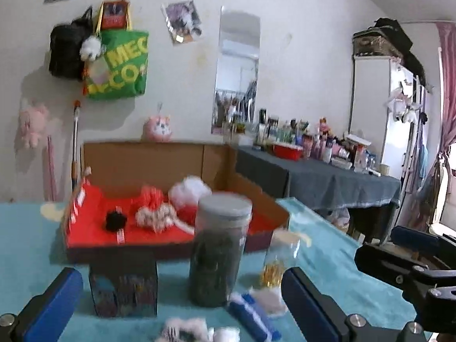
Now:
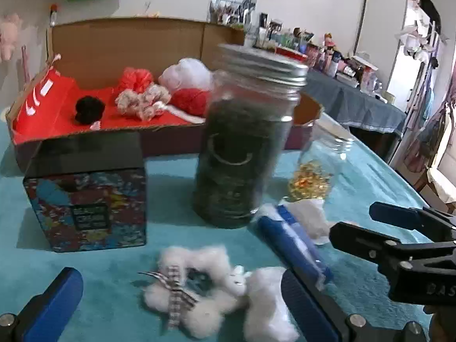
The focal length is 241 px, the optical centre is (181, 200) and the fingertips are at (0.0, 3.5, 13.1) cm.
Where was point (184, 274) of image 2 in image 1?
[177, 332]
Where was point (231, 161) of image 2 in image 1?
[207, 269]
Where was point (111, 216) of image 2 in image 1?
[136, 298]
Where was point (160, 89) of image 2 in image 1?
[168, 207]
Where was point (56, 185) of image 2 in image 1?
[108, 281]
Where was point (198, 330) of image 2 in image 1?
out of view
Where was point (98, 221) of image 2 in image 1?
[129, 301]
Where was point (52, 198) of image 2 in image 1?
[104, 287]
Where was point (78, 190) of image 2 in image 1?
[120, 283]
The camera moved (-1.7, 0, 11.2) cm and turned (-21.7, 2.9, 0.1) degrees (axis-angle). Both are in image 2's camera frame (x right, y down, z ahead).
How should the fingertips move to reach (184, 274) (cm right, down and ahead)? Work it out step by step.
Match in image 1: (177, 332)
Lens distortion: too large to triangulate
Depth by eye ≈ 13.7 cm
Right of the camera = (x - centre x) · depth / focal length = (184 - 181) · 13.7 / 241 = 0.2 cm
Down from the camera = (y - centre y) · depth / focal length = (274 - 200) · 13.7 / 241 = 4.2 cm
Offset = (right, down, depth) - fingertips = (0.2, 4.2, 13.7) - (0.0, 3.5, 13.1) = (0.2, 0.7, 0.6) cm
Between the fingers? yes
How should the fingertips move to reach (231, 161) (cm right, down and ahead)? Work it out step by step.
Match in image 1: (207, 269)
Lens distortion: small
With the camera's turn undone = (207, 269) rotated by (21.7, -2.9, -0.1) degrees = (194, 176)
Disparity in x = 194 - 231 = -37 px
Pixels from centre = 194 - 181 = 13 px
Depth = (focal length · move right - pixels from centre · move ahead) / disparity = (241 · (-1.7) - 13 · 11.2) / (-37) = (-409.7 - 145.6) / (-37) = -555.3 / (-37) = 15.0 cm
Right of the camera = (x - centre x) · depth / focal length = (231 - 181) · 15.0 / 241 = 3.1 cm
Down from the camera = (y - centre y) · depth / focal length = (161 - 200) · 15.0 / 241 = -2.4 cm
Offset = (right, down, depth) - fingertips = (3.1, -2.4, 15.0) - (0.0, 3.5, 13.1) = (3.1, -5.9, 1.9) cm
Between the fingers? no
